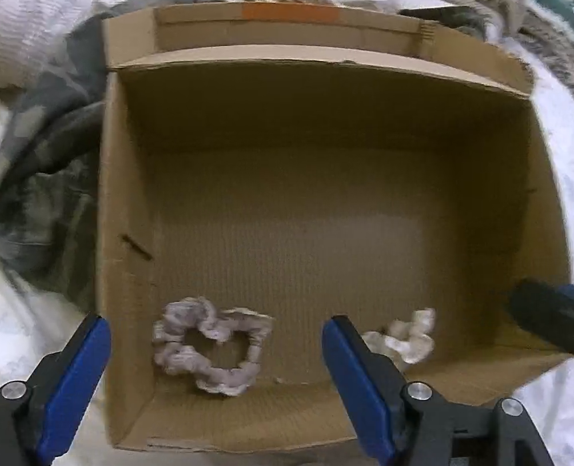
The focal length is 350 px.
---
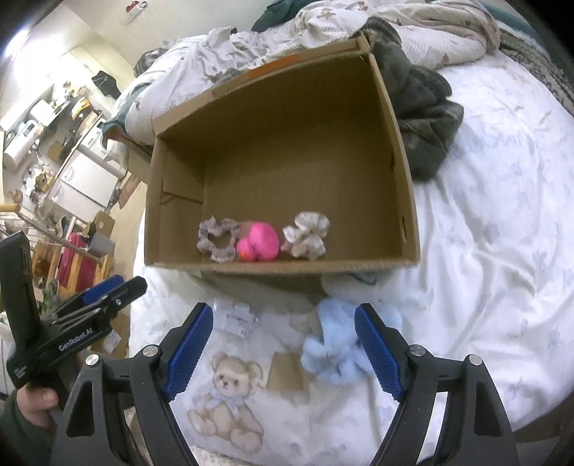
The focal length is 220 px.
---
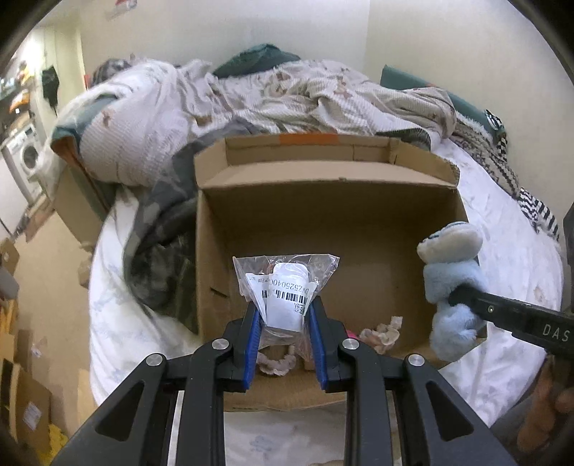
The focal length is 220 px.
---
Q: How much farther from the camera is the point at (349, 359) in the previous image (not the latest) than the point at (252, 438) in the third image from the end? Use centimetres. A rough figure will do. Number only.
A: 2
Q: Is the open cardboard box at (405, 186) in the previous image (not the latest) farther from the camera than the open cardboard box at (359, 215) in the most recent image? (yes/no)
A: no
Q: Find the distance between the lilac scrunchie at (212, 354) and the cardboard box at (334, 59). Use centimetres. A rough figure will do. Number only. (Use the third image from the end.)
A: 19
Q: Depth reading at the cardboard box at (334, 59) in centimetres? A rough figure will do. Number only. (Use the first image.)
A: 17
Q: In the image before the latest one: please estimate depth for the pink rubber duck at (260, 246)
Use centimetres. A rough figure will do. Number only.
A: 23
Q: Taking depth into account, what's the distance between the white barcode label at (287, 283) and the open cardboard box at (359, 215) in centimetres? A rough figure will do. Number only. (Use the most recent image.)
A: 18
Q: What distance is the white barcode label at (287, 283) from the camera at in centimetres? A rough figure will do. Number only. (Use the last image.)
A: 11
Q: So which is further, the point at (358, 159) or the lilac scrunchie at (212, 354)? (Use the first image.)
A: point at (358, 159)
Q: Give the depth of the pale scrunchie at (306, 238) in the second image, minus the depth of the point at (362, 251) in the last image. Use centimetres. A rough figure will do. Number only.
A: -5
